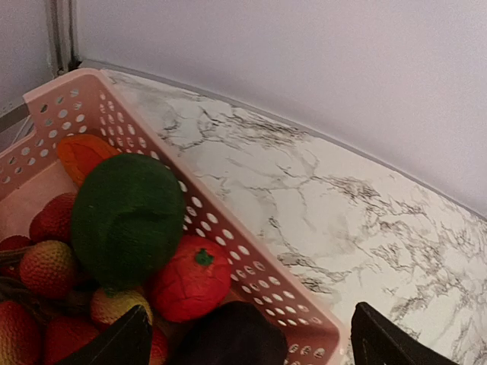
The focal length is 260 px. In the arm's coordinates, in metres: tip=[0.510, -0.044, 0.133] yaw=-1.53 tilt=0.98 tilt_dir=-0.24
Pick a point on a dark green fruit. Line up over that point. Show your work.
Dark green fruit: pixel (127, 218)
Spot straight below the gripper: (208, 318)
Error right in the picture ≈ -0.055 m
Error up in the picture ≈ 0.044 m
Picture right, in the arm's axes = (cos(yaw), sin(yaw)) = (cos(-1.53), sin(-1.53)) = (0.041, -0.999)
Picture up, in the arm's axes = (-sin(yaw), cos(yaw)) = (0.999, 0.041)
Move = error right * picture right + error up * picture up = -0.055 * (0.041, -0.999) + 0.044 * (0.999, 0.041) = (0.042, 0.057) m
New position = tip + move = (0.510, -0.044) + (0.042, 0.057) = (0.552, 0.013) m
Distance to move = sqrt(0.042^2 + 0.057^2) = 0.071 m
Lined up to begin with (within 0.02 m)? 0.071 >= 0.02, so no
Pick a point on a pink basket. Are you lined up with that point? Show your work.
Pink basket: pixel (78, 103)
Spot straight below the gripper: (208, 318)
Error right in the picture ≈ -0.129 m
Error up in the picture ≈ 0.152 m
Picture right, in the arm's axes = (cos(yaw), sin(yaw)) = (cos(-1.53), sin(-1.53)) = (0.041, -0.999)
Picture up, in the arm's axes = (-sin(yaw), cos(yaw)) = (0.999, 0.041)
Move = error right * picture right + error up * picture up = -0.129 * (0.041, -0.999) + 0.152 * (0.999, 0.041) = (0.147, 0.135) m
New position = tip + move = (0.510, -0.044) + (0.147, 0.135) = (0.657, 0.091) m
Distance to move = sqrt(0.147^2 + 0.135^2) = 0.200 m
Lined up (within 0.02 m)? 0.200 >= 0.02, so no
